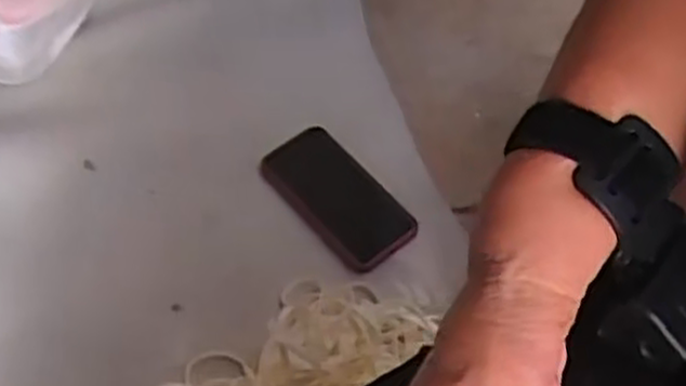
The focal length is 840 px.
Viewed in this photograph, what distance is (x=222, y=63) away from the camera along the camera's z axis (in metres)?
0.915

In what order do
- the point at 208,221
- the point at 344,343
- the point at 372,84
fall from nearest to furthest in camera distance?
the point at 344,343 < the point at 208,221 < the point at 372,84

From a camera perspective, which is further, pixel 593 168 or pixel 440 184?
pixel 440 184

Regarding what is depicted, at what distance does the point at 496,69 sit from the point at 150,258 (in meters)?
0.488

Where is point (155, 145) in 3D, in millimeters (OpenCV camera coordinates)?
(-200, -51, 899)

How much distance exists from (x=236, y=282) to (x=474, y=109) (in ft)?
1.191

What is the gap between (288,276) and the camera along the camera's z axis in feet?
2.720

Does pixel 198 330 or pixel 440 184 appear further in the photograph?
pixel 440 184

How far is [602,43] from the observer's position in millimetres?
306

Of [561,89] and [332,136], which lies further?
[332,136]

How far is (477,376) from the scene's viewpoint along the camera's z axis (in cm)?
27.3

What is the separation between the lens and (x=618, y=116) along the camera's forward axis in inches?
11.80

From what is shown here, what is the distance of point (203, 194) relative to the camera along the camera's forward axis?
2.905 ft

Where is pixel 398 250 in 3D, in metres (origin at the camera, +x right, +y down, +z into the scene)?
(0.057, 0.059, 0.861)

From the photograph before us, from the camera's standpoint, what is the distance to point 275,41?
0.940m

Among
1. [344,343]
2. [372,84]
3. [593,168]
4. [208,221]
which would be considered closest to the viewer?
[593,168]

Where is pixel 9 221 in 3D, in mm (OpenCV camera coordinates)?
(-332, 28, 836)

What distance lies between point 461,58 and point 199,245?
1.392ft

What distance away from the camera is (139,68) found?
3.095 feet

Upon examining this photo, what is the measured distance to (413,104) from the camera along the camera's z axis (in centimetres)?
97.8

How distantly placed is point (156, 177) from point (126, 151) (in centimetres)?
4.6

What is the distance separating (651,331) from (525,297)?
0.208 ft

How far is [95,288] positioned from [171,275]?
7.2 centimetres
